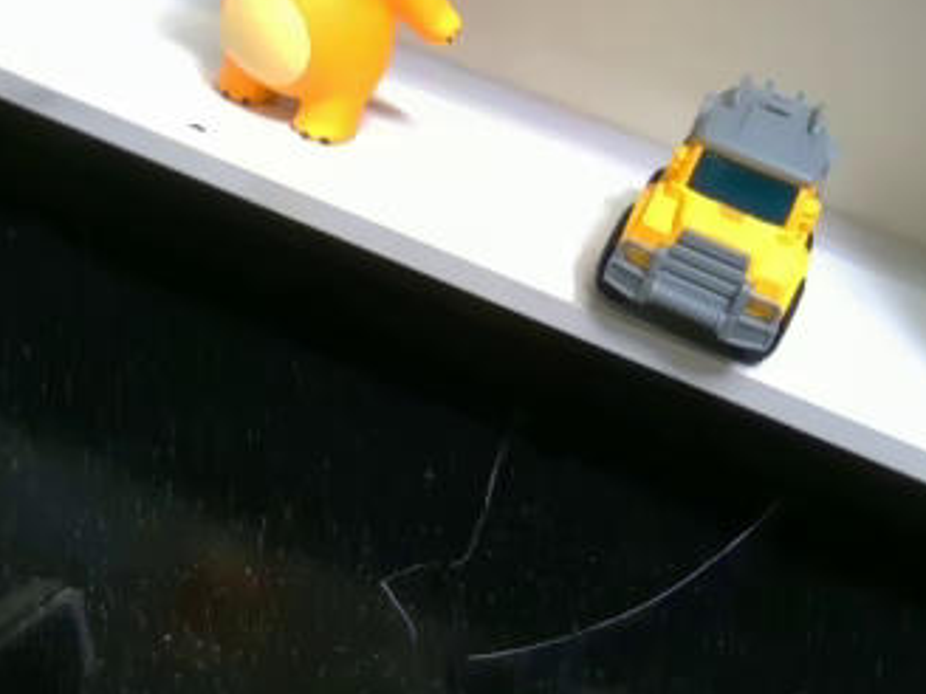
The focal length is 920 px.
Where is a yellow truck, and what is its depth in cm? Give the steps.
Location: (707, 255)
Endpoints: (656, 174), (812, 248)
Size in pixels = √((812 - 656)² + (248 - 174)²) = 173 px
Actual size ≈ 5.4 cm
Distance from the camera = focal length · actual size / size in pixels = 920 · 5.4 / 173 = 28.7 cm
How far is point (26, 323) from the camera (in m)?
0.367
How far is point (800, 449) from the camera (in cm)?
45.3
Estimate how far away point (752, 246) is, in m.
0.276
